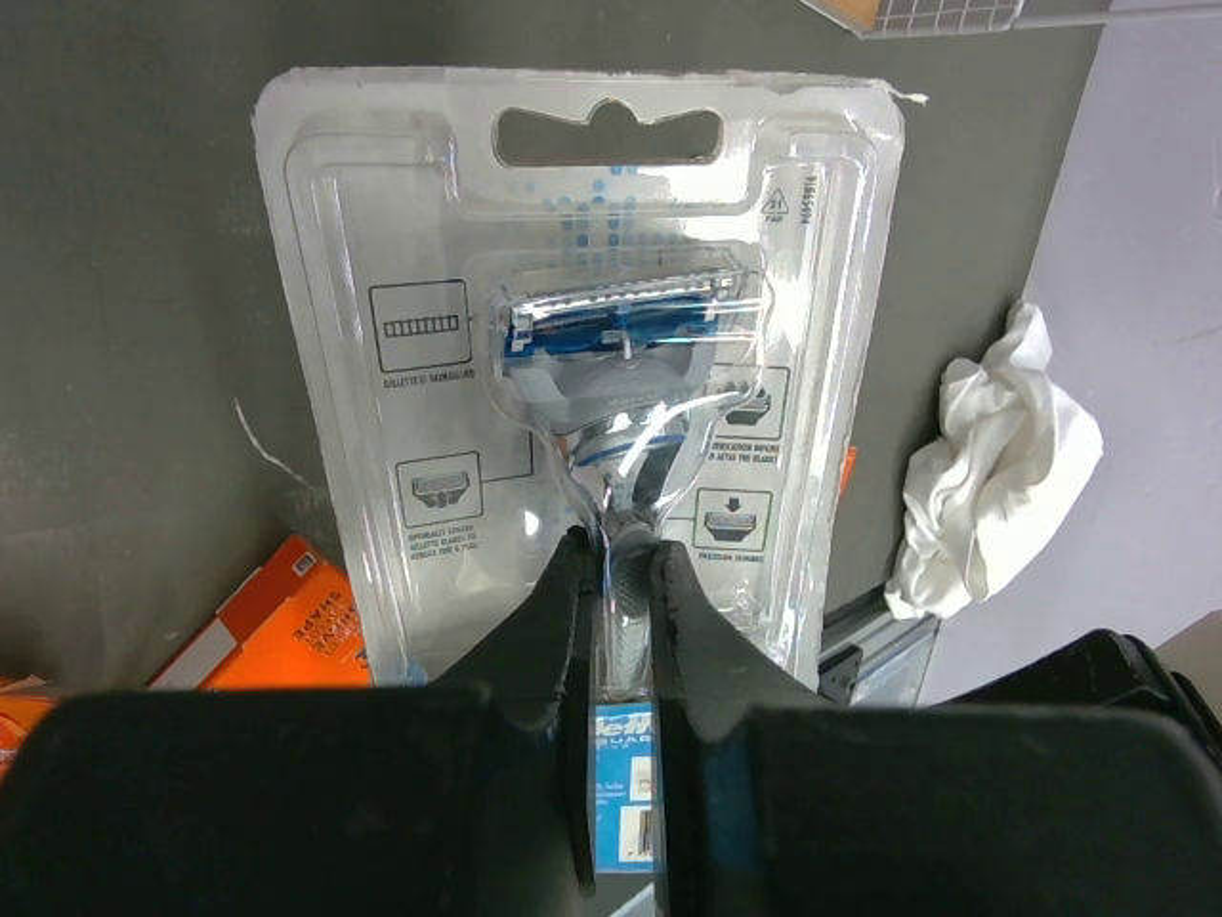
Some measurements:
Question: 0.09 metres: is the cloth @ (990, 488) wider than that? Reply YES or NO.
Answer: YES

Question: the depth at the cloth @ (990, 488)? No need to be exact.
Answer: 59 centimetres

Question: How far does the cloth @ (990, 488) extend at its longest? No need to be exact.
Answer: 26 centimetres

